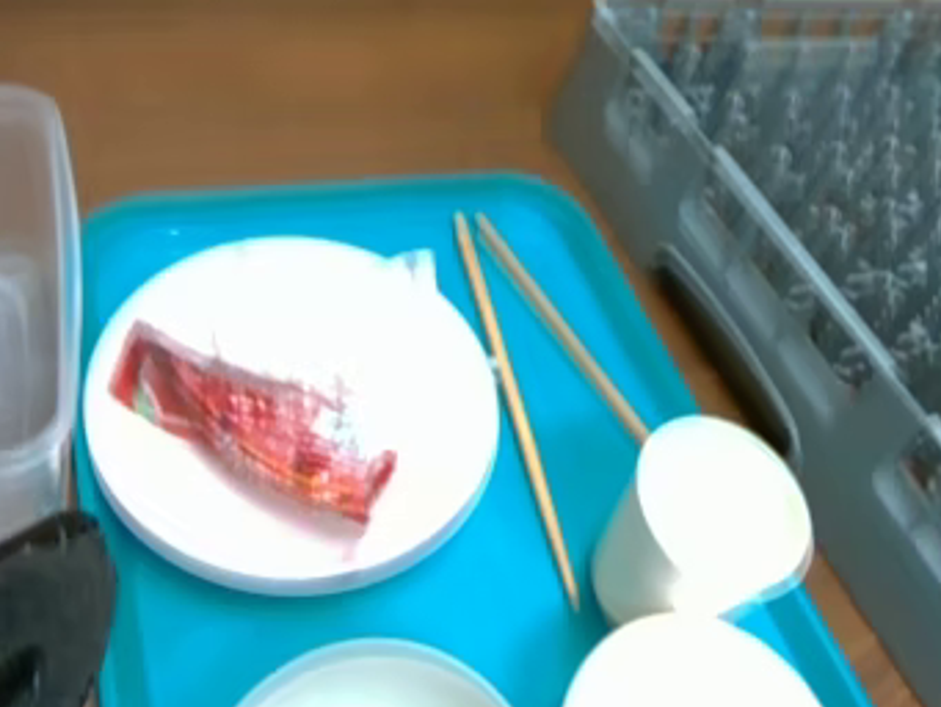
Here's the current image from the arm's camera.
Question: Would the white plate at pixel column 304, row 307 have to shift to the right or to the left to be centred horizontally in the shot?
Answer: Right.

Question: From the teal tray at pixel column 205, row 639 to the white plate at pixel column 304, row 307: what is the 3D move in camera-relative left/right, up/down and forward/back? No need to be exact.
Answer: 0 inches right, 5 inches up, 5 inches forward.

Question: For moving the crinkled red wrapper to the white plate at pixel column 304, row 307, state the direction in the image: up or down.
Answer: Up.

